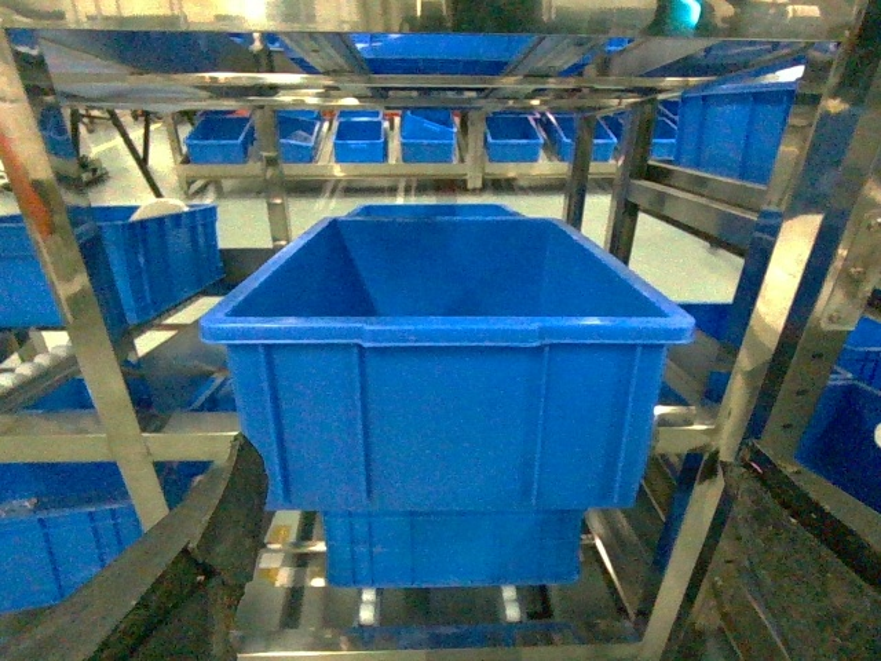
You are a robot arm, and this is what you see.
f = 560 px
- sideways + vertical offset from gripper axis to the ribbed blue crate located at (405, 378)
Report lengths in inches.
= left by 1.7, then down by 6.2
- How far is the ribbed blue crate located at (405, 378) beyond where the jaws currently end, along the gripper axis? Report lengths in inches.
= 10.2
